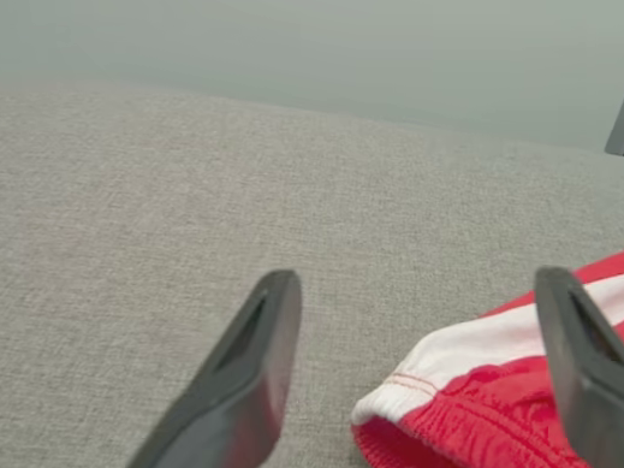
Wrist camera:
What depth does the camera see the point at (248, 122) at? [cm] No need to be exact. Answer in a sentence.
Measured from the camera, the point at (248, 122) is 41 centimeters away.
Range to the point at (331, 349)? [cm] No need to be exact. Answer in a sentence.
The camera sees the point at (331, 349) at a depth of 23 centimeters.
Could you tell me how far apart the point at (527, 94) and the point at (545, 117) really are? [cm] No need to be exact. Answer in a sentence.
The point at (545, 117) lies at a distance from the point at (527, 94) of about 4 centimeters.
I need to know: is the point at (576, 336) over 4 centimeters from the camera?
Yes
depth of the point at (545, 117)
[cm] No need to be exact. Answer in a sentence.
Looking through the camera, the point at (545, 117) is about 70 centimeters away.
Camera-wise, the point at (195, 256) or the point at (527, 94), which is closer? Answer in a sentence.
Between the point at (527, 94) and the point at (195, 256), the nearer to the camera turns out to be the point at (195, 256).
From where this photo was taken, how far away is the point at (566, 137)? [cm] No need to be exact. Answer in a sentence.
The z-distance from the camera to the point at (566, 137) is 71 centimeters.
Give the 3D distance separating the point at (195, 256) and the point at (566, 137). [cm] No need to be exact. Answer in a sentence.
In the real scene, the point at (195, 256) and the point at (566, 137) are separated by 59 centimeters, point to point.
